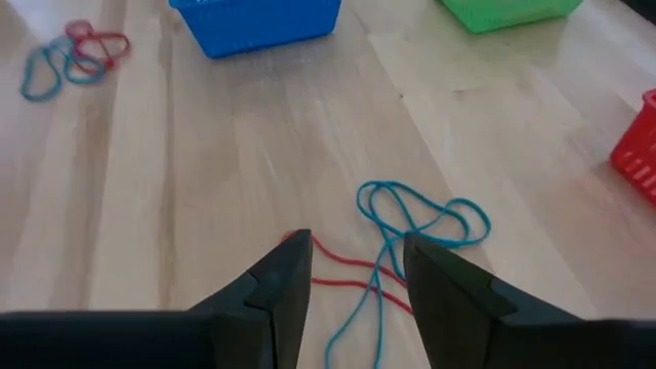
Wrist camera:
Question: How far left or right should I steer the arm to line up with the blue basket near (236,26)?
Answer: Left 3.6 inches.

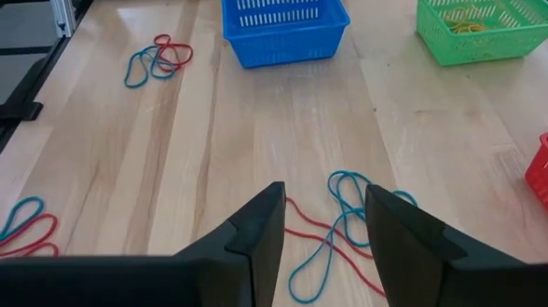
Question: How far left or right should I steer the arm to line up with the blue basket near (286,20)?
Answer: Left 1.2 inches.

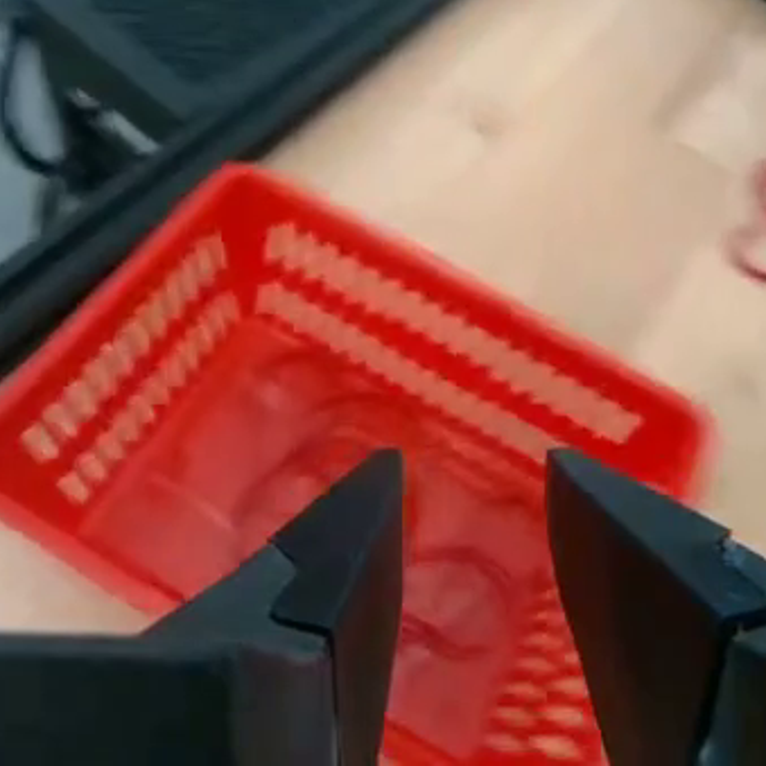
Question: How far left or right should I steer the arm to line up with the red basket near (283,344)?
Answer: Left 2.0 inches.

